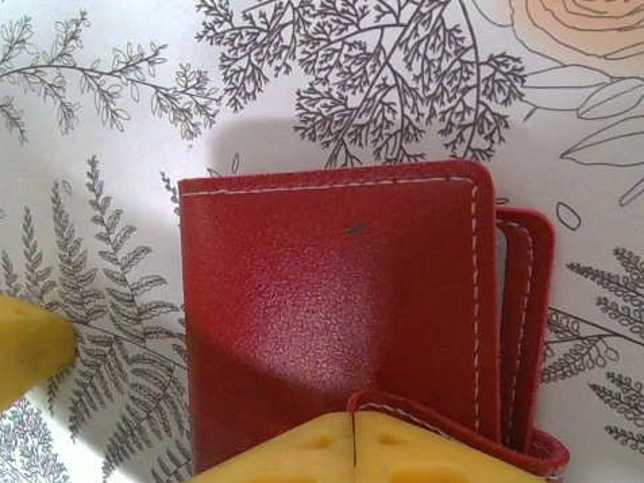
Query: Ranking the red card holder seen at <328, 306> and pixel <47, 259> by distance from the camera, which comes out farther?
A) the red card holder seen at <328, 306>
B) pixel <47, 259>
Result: B
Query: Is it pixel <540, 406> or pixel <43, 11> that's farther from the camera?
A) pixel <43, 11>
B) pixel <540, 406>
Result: A
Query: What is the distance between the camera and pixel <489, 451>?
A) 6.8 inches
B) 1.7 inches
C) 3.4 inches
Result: C
